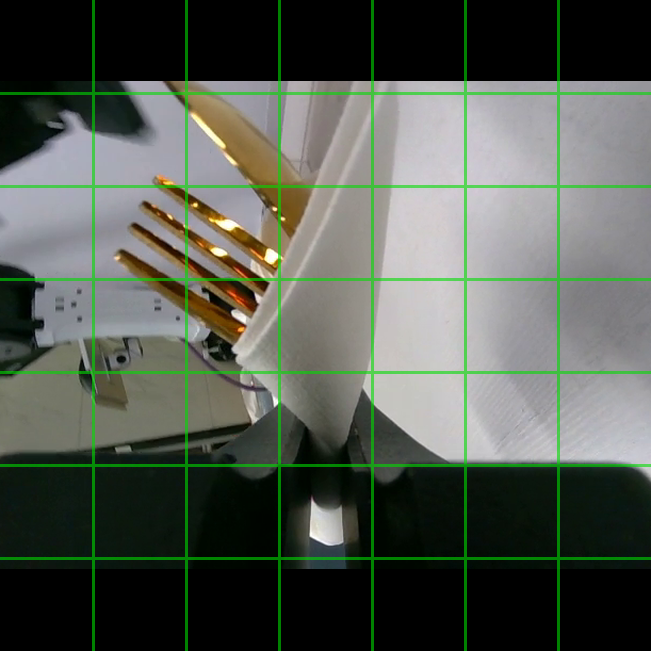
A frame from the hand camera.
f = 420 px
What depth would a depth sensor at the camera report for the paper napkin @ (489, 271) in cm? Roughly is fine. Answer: Estimated at 26 cm.
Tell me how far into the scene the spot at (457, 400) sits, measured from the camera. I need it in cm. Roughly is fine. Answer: 30 cm or so.
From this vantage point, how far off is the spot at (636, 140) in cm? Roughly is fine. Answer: 17 cm.
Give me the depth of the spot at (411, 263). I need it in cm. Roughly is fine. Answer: Roughly 34 cm from the viewpoint.
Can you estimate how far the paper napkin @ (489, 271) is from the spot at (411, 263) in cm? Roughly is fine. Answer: Estimated: 9 cm.
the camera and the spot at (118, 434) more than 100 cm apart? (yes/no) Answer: Yes.
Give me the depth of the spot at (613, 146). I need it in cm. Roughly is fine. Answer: Somewhere near 18 cm.
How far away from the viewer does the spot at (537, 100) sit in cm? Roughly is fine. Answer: Approximately 21 cm.
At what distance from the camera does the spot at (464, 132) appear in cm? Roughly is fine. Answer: Looks like 27 cm.
